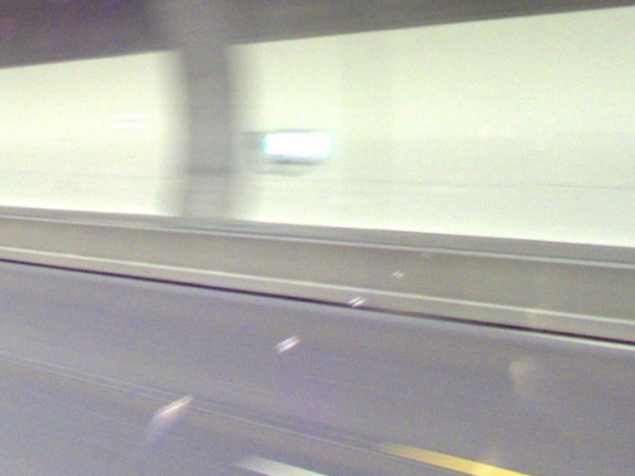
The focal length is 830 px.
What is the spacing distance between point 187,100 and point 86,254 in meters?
6.35

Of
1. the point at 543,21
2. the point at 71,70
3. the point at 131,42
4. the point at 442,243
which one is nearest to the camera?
the point at 543,21

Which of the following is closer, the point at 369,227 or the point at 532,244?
the point at 532,244

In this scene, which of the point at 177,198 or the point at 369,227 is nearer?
the point at 369,227

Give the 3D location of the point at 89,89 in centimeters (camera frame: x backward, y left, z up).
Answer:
(-1574, 441, 279)

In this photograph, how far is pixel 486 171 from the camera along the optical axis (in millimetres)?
12558

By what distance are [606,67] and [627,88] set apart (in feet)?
1.14

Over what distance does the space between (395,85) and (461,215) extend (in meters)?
2.08

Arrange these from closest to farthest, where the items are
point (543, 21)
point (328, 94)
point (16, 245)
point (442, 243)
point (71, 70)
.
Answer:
point (16, 245) → point (543, 21) → point (442, 243) → point (328, 94) → point (71, 70)

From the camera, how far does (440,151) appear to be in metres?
12.8

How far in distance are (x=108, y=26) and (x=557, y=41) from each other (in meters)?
7.65

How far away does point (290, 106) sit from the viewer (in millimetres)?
13867

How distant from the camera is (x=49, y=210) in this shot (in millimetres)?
16394

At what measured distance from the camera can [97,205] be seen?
15.8m

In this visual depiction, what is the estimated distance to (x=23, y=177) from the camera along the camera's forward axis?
16.9 metres

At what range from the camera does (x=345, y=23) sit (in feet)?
42.5

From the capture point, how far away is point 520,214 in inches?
484

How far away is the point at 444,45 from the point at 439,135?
4.20 ft

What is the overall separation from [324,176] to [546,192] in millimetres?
3272

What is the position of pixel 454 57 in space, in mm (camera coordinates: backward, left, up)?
(-12482, -1921, 2516)

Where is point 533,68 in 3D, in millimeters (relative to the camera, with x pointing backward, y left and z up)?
(-12071, -2851, 2260)

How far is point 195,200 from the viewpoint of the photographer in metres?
14.8

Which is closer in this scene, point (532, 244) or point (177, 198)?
point (532, 244)
